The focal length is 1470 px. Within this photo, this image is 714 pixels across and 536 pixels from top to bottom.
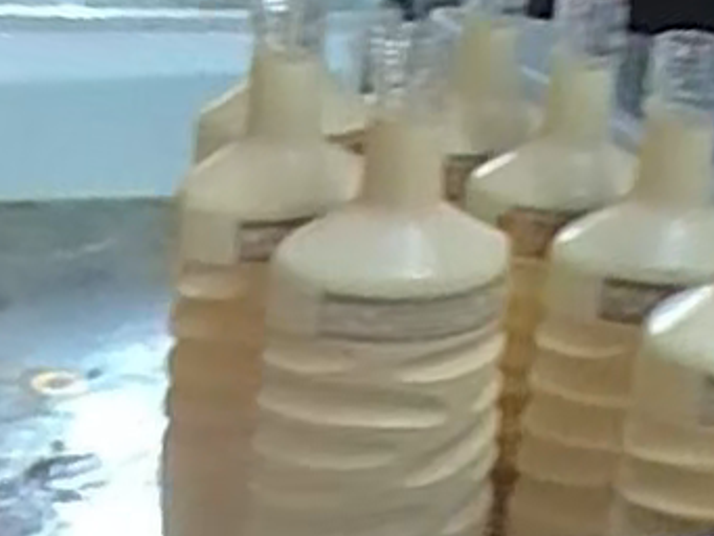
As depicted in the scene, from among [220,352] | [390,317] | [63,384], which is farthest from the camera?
[63,384]

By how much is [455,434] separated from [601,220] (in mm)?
106

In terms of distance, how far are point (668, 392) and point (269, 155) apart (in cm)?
21.6

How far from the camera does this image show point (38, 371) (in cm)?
83.4

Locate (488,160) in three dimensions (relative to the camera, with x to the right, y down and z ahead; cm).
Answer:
(6.0, -4.9, 66.9)

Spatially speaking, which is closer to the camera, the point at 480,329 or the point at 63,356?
the point at 480,329

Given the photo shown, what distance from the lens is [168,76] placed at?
3.268ft

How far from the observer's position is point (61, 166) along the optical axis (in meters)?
1.07

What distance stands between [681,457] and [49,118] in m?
0.62

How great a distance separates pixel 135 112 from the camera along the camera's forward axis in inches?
40.08

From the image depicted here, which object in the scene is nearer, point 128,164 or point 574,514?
point 574,514

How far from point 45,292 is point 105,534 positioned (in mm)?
287

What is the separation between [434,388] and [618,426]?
81mm

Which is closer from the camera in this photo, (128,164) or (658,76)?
(658,76)

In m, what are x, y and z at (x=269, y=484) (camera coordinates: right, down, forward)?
(-0.035, 0.087, 0.596)

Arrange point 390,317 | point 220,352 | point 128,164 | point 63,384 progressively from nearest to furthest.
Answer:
point 390,317, point 220,352, point 63,384, point 128,164

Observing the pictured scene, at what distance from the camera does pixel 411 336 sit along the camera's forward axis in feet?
1.82

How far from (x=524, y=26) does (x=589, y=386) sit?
186 mm

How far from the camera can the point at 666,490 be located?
0.52 metres

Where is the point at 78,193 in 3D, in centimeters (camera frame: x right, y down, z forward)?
(-20.1, -5.4, 109.1)

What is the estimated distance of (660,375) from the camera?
1.694ft

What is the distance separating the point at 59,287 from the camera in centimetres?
96.2

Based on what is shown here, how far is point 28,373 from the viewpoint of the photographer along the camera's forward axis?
0.83 metres
